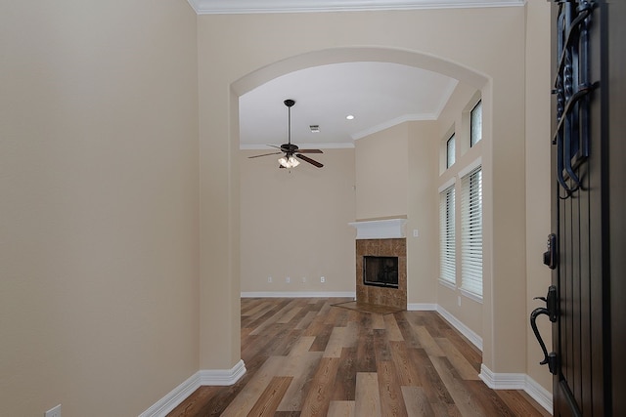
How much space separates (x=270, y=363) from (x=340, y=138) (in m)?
5.47

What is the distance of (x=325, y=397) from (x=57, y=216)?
2131 mm

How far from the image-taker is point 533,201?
9.80 ft

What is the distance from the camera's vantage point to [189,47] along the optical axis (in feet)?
10.5

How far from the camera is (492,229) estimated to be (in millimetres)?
3168

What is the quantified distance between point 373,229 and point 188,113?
5.11m

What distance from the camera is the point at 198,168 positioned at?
329 cm

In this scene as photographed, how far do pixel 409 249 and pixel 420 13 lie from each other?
14.4ft

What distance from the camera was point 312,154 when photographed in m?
8.95

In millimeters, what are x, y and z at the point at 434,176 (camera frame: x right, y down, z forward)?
(2034, -539, 6934)

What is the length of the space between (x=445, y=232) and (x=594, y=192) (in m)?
5.61

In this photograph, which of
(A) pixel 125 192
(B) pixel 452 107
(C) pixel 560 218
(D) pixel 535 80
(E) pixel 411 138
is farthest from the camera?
(E) pixel 411 138

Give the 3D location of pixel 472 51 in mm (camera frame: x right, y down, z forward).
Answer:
(1245, -1226, 3232)

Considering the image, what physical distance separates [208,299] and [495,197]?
2.35 meters

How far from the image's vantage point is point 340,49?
3295mm

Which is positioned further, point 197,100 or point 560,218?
point 197,100

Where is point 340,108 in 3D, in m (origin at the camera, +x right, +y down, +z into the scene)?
(0.44, -1.56, 6.49)

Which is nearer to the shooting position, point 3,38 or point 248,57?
point 3,38

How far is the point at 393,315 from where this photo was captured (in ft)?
21.0

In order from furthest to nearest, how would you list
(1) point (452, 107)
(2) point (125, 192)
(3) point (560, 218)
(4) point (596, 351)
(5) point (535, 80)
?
(1) point (452, 107) → (5) point (535, 80) → (2) point (125, 192) → (3) point (560, 218) → (4) point (596, 351)

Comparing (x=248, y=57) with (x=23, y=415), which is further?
(x=248, y=57)

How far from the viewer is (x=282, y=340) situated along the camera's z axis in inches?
189

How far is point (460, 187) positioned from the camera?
5.33 meters
